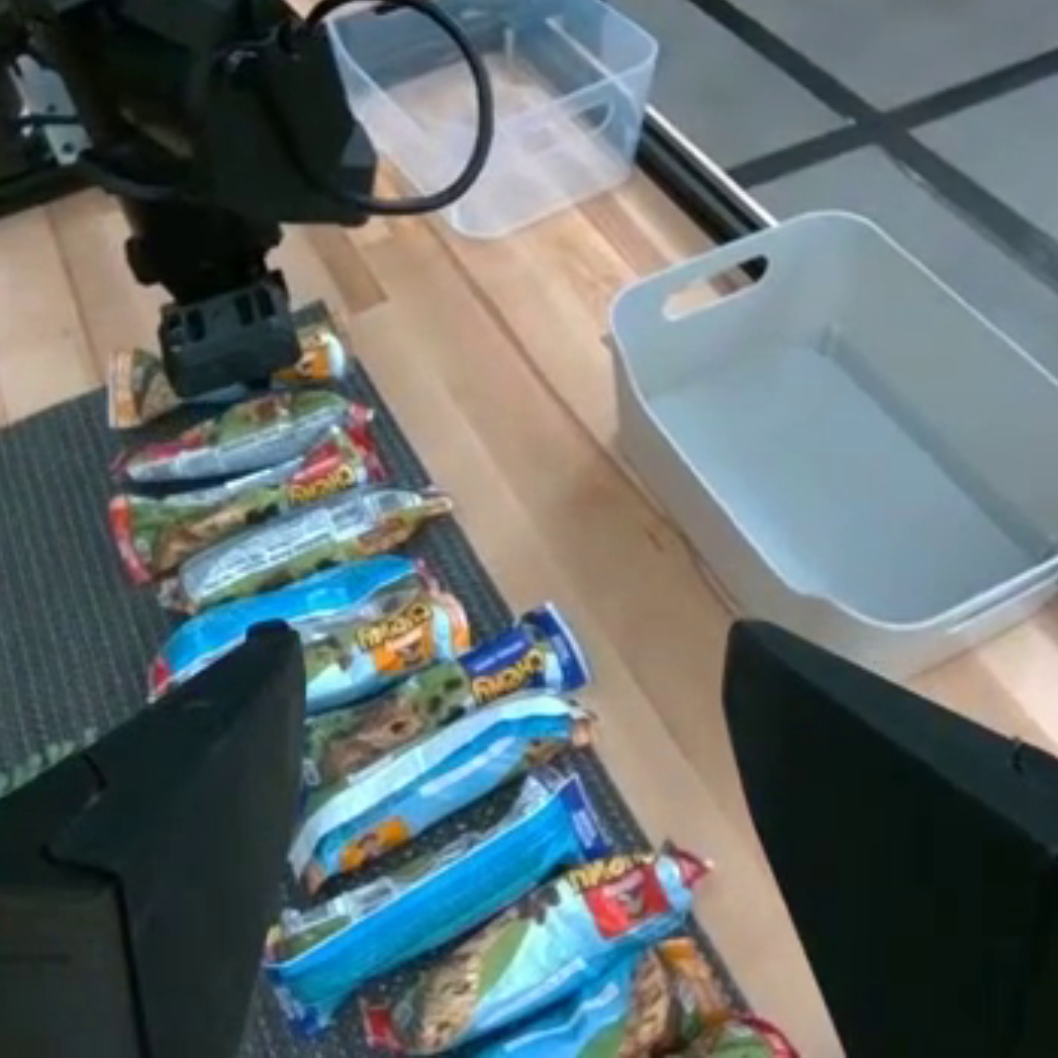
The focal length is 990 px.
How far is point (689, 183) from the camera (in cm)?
58.5
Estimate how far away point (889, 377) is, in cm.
47.6
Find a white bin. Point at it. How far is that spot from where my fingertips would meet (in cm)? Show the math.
Where the fingertips would meet: pixel (536, 670), depth ~ 10.9 cm
White bin: pixel (889, 480), depth ~ 46.1 cm
Ahead = object depth - fingertip depth = 46.1 - 10.9 = 35.2 cm
Right of the fingertips ~ 20.0 cm
Down from the fingertips ~ -2.9 cm
Distance = sqrt(ahead**2 + right**2 + down**2) = sqrt(35.2**2 + 20.0**2 + (-2.9)**2) = 40.6 cm
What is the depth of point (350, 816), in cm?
36.4
